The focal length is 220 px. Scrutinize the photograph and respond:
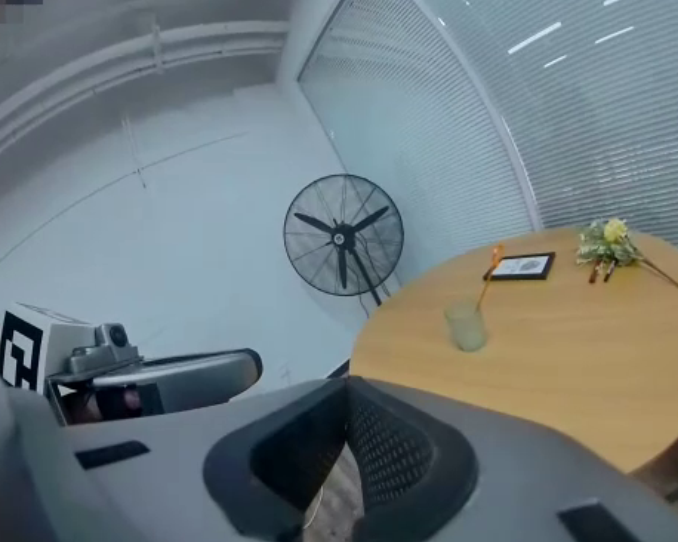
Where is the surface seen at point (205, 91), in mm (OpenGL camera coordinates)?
(-1127, 1486, -1395)

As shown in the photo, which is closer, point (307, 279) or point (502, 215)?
point (502, 215)

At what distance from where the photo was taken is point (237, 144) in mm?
1504

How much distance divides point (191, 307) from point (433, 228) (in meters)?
1.63

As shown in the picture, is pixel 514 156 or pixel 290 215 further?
pixel 290 215

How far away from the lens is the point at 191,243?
135.2 centimetres

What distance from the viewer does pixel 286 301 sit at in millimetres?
1604

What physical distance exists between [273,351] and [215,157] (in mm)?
1484

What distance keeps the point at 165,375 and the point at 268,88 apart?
2338 millimetres

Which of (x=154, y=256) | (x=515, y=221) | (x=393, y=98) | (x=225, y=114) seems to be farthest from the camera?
(x=225, y=114)

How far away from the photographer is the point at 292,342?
1596 mm

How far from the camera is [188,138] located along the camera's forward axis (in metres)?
1.35

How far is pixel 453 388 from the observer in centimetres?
36.5

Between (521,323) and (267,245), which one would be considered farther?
(267,245)

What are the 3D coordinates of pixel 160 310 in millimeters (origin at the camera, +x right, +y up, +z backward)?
(-1162, -260, -1236)

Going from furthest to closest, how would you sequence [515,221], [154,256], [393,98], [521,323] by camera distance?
[154,256] > [393,98] > [515,221] > [521,323]

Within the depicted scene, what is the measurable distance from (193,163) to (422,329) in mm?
1769

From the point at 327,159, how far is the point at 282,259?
2.820 ft

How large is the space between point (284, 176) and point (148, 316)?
1.38 meters

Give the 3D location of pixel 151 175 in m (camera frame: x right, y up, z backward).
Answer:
(-1.312, 0.657, -1.230)

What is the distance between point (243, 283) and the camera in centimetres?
148.4

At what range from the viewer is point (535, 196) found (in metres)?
0.76

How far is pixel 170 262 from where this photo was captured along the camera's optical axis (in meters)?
1.28
